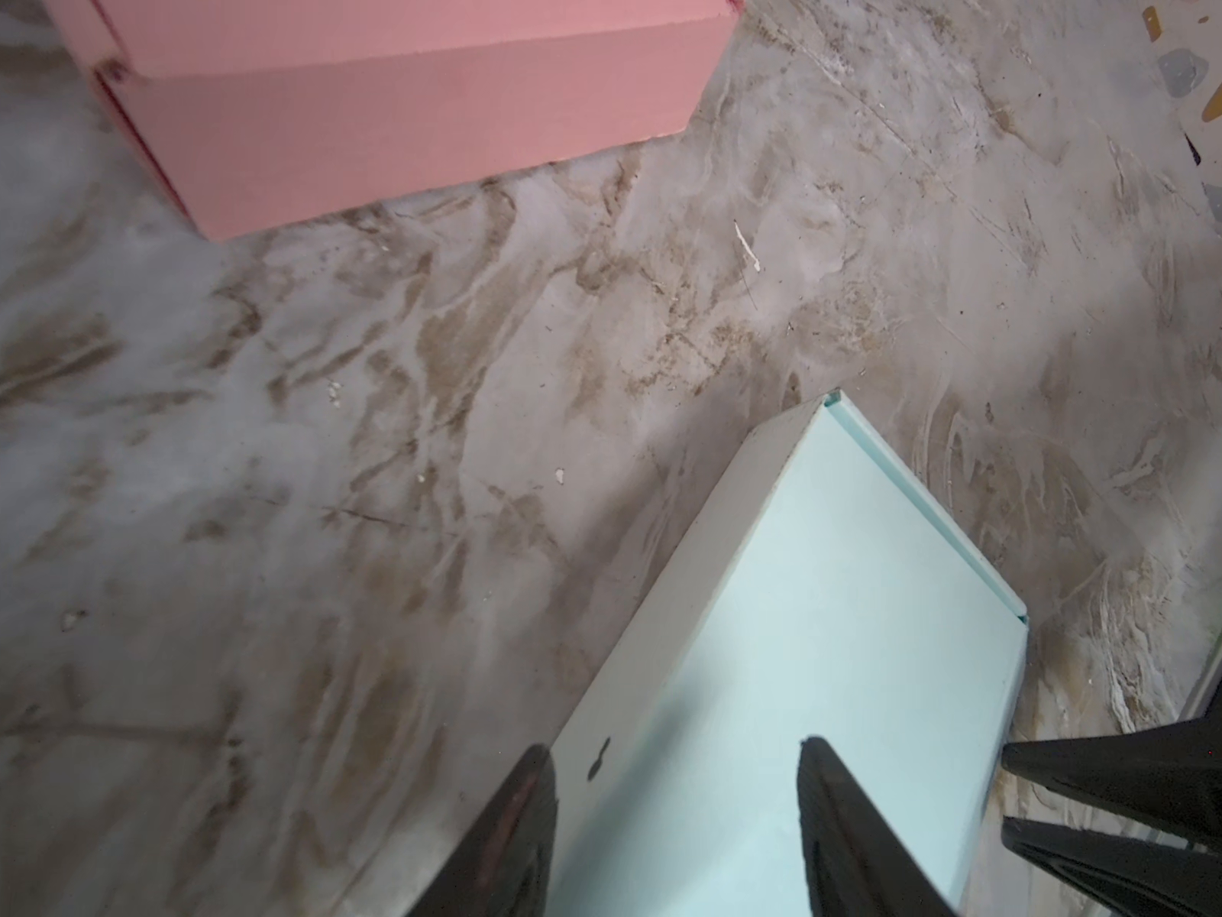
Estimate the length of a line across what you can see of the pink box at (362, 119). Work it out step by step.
Actual span ≈ 14.7 cm
Endpoints: (113, 119), (688, 119)
Span in the image = 688 - 113 = 575 px
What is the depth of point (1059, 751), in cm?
16.5
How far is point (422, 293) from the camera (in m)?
0.14
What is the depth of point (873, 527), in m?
0.15
